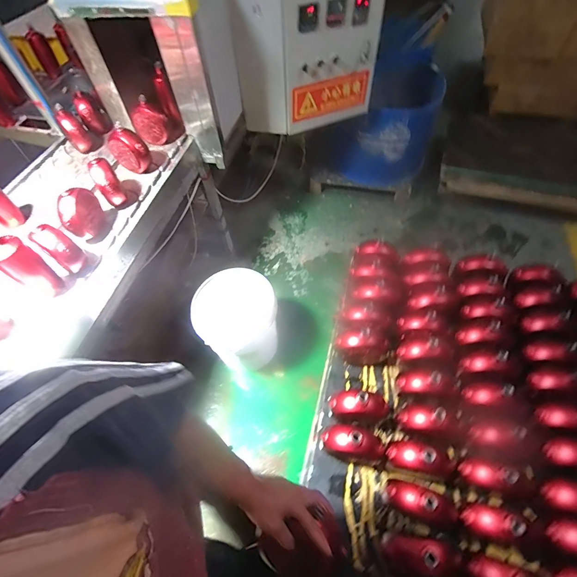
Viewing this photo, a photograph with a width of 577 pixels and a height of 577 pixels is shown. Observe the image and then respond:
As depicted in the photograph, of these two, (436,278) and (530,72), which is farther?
(530,72)

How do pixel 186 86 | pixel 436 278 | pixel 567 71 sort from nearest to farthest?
pixel 436 278 < pixel 186 86 < pixel 567 71

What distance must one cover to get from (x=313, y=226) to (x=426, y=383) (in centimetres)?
129.7

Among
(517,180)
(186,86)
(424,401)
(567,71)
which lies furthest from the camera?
(567,71)

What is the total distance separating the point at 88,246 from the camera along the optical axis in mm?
935

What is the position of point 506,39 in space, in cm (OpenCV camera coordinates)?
(129.7, -148.4, 192.5)

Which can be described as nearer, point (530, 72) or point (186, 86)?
point (186, 86)

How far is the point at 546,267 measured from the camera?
91.6 cm

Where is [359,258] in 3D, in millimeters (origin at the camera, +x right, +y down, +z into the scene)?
(225, -97, 1030)

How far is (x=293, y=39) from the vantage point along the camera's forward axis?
1.123 metres

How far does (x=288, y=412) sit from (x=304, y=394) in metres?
0.096

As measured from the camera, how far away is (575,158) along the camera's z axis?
1955 millimetres

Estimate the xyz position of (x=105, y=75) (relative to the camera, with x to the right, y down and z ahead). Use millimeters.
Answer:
(-610, -710, 1077)

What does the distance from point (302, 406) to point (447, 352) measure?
639mm

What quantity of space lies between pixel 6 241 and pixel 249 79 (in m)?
1.002

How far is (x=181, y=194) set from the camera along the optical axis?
1169 millimetres

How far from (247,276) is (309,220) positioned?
2.658 feet

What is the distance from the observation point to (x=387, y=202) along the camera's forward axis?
2033 mm

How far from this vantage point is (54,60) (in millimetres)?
1507

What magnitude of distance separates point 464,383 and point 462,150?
1506mm

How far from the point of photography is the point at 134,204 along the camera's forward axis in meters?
1.017

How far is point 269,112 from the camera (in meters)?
1.330

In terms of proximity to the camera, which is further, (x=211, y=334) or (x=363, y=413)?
(x=211, y=334)
